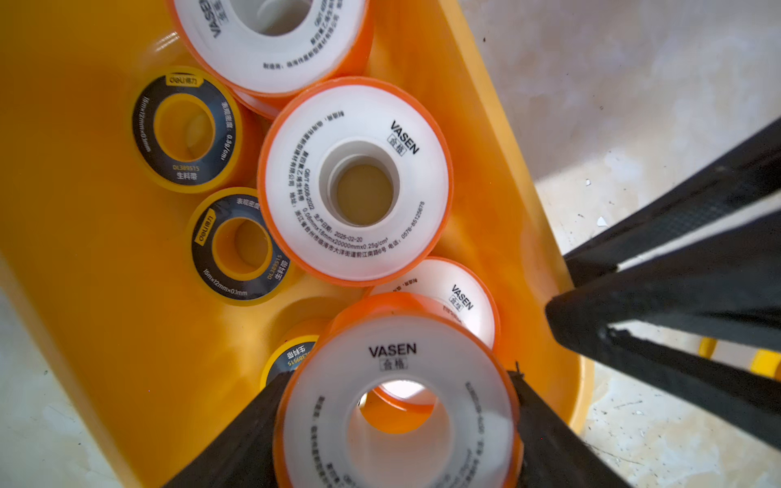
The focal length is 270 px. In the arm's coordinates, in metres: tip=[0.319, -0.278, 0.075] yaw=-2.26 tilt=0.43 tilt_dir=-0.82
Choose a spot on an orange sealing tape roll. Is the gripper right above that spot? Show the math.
Orange sealing tape roll: pixel (337, 148)
Spot straight below the gripper: (387, 326)
Error right in the picture ≈ -0.019 m
Error up in the picture ≈ 0.079 m
Picture right, in the arm's axes = (cos(yaw), sin(yaw)) = (cos(-2.26), sin(-2.26)) = (-0.636, -0.772)
Picture up, in the arm's axes = (-sin(yaw), cos(yaw)) = (0.772, -0.636)
Move = error right × picture right + error up × picture up = -0.019 × (-0.636, -0.772) + 0.079 × (0.772, -0.636) = (0.073, -0.036) m
New position = tip + move = (0.319, -0.278) + (0.073, -0.036) = (0.392, -0.314) m
Length of the move = √(0.073² + (-0.036)²) = 0.081 m
Lined up (within 0.02 m)? 0.081 ≥ 0.02, so no
